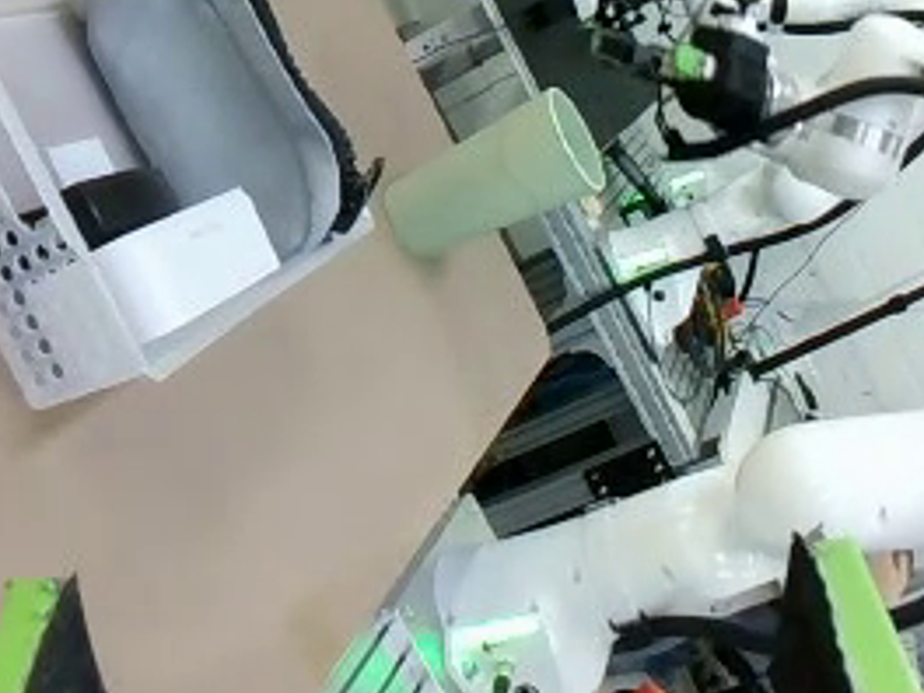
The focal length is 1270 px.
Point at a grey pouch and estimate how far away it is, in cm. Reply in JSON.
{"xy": [218, 106], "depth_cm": 70.1}
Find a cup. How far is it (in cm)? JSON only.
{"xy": [530, 166], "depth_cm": 95.3}
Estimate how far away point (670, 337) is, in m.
2.211
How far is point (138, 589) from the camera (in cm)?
56.0
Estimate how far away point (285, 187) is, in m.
0.696
